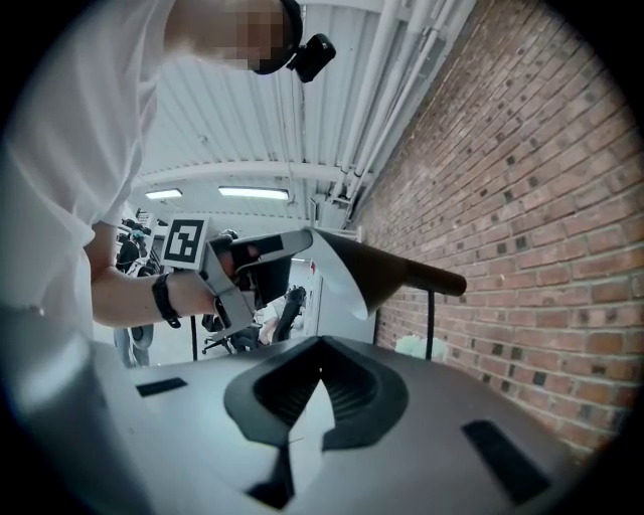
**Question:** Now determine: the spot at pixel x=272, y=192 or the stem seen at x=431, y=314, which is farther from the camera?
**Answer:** the spot at pixel x=272, y=192

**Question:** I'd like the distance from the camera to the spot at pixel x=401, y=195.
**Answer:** approximately 1.12 meters

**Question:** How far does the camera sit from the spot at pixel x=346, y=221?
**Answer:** approximately 2.97 meters

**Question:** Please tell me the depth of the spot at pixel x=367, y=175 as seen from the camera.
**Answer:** approximately 1.84 meters

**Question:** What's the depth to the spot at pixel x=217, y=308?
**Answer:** approximately 0.16 meters

